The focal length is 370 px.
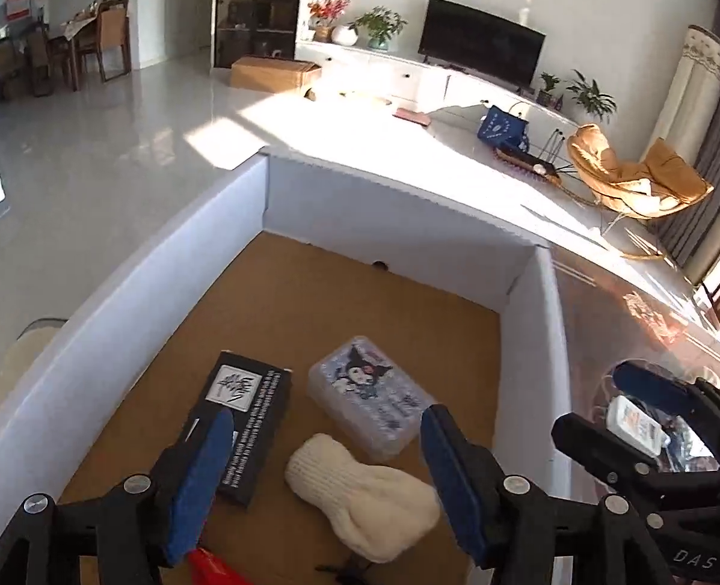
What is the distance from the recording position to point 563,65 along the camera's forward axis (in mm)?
2072

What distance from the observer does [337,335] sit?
33.2cm

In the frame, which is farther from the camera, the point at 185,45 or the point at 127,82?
the point at 185,45

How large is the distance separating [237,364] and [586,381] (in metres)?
0.360

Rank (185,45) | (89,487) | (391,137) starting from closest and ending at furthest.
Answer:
(89,487), (391,137), (185,45)

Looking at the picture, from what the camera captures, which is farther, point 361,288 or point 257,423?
point 361,288

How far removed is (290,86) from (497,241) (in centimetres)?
253.1

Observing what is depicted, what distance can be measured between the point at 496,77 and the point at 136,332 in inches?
115.81

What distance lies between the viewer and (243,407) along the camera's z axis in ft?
0.755

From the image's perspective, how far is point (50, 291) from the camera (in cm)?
97.6

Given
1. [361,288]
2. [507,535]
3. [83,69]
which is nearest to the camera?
[507,535]

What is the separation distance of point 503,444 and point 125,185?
1.812 meters

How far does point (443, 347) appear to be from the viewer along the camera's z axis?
345mm

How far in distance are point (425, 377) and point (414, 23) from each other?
2893 mm

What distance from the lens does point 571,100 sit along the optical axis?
2219 millimetres

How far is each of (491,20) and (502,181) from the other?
1.352 meters

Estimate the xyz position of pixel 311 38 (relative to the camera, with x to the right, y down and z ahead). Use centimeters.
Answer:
(-32.5, -204.8, 244.2)

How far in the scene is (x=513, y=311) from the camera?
35.1cm

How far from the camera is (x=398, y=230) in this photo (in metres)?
0.368

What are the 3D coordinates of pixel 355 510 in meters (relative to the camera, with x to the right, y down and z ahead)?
(0.000, 0.127, 0.191)

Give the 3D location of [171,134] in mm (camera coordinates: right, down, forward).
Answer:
(-1088, -959, 1846)

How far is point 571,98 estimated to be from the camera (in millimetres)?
2210
